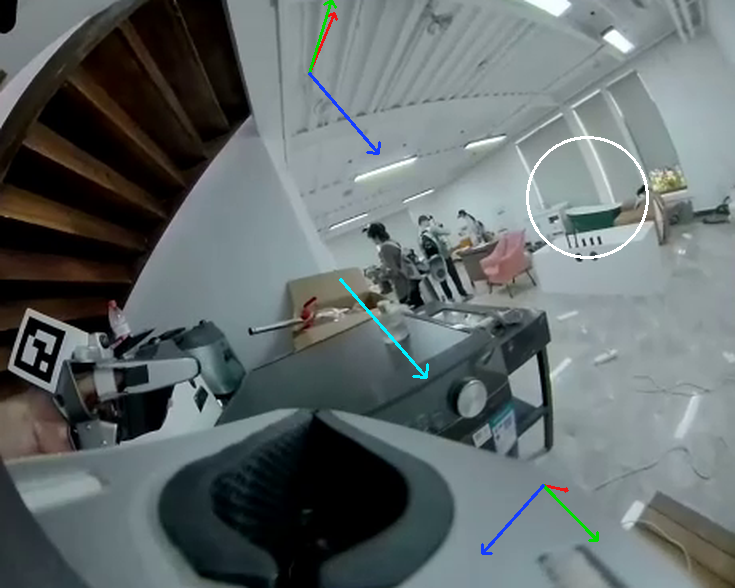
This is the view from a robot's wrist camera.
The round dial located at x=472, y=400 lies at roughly 0.38 metres from the camera.
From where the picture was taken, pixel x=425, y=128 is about 3.48 metres away.
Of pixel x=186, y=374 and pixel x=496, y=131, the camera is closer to pixel x=186, y=374.
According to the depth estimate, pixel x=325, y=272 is 1.84 metres from the camera.
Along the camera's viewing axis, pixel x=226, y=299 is 1.60 metres out.
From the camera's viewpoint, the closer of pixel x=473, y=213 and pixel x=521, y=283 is pixel x=521, y=283.
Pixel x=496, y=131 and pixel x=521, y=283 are 3.27 metres apart.
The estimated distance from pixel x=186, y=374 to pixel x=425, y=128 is 4.43 metres.
